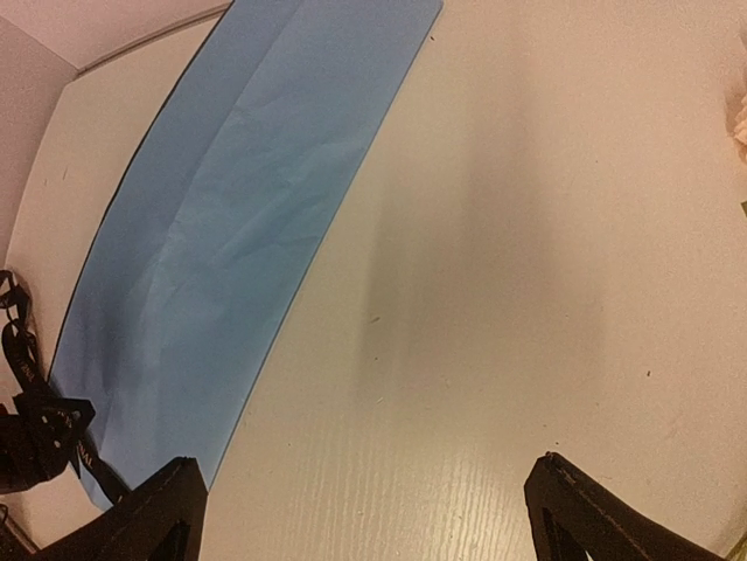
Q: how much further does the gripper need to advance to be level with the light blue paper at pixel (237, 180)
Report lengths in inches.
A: About 9.8 inches.
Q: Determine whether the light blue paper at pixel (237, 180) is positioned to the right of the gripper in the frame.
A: No.
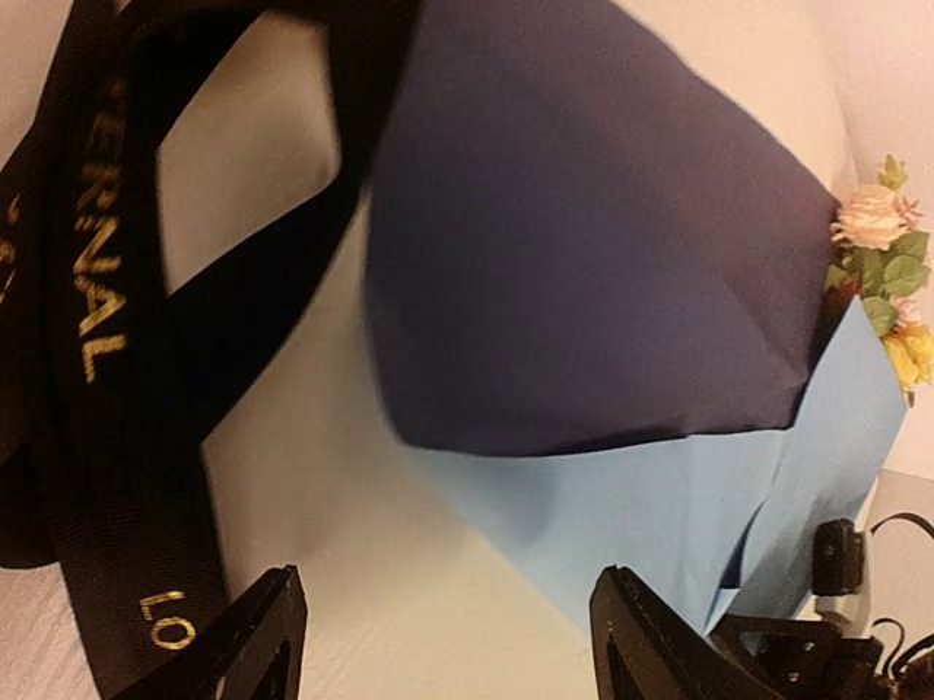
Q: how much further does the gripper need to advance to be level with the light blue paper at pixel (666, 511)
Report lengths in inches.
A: About 3.0 inches.
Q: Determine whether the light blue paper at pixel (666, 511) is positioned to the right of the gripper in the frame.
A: Yes.
